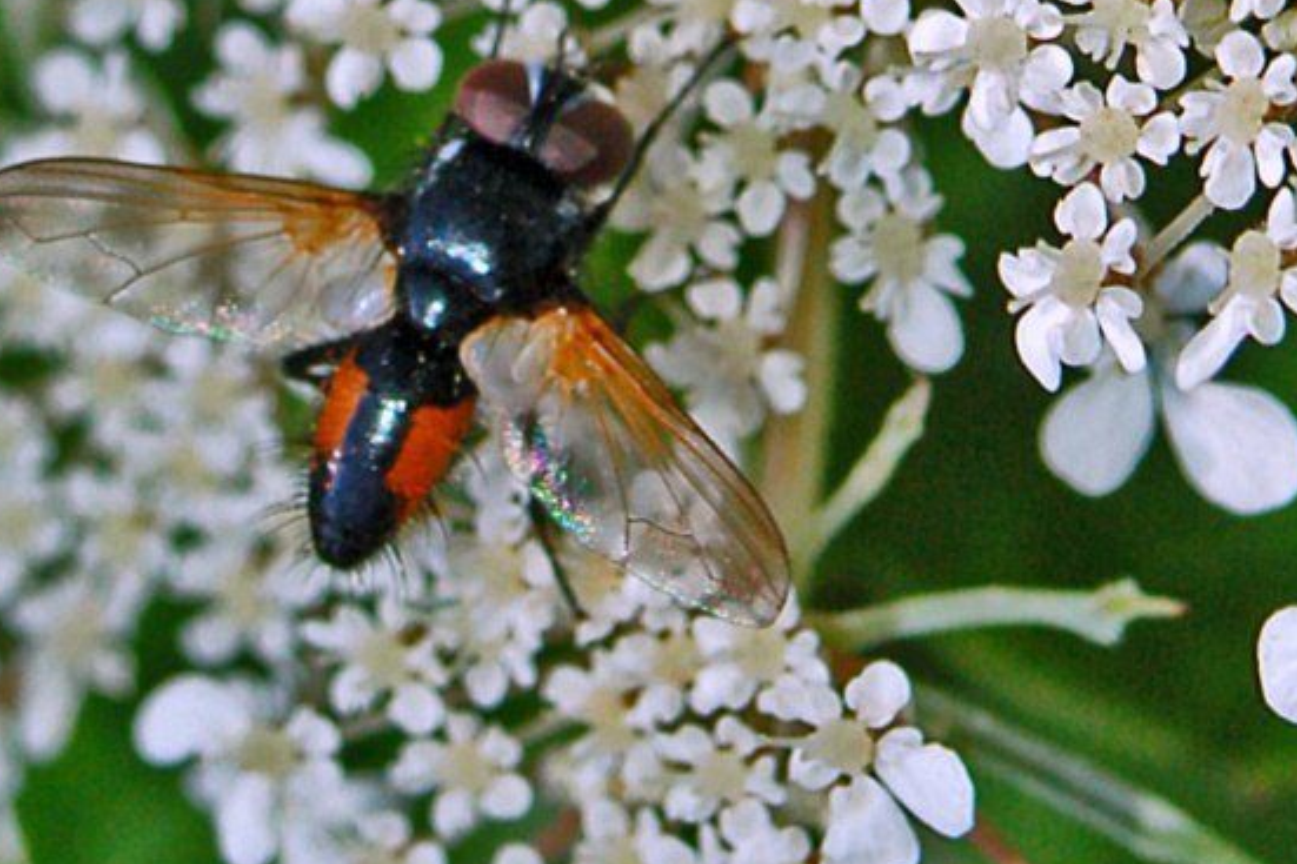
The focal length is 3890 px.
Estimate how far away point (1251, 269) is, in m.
0.062
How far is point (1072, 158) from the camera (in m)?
0.063
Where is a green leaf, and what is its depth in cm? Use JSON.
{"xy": [1001, 610], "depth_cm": 6.6}
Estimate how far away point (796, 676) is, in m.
0.066
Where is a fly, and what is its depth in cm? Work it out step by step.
Position in the image: (429, 330)
Endpoints: (5, 170), (777, 537)
Span in pixels = sqrt((777 - 5)**2 + (537 - 170)**2) = 855 px
Real span ~ 1.5 cm
Distance from the camera = focal length * real span / span in pixels = 3890 * 1.5 / 855 = 6.8 cm
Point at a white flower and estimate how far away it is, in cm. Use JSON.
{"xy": [1196, 434], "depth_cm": 6.8}
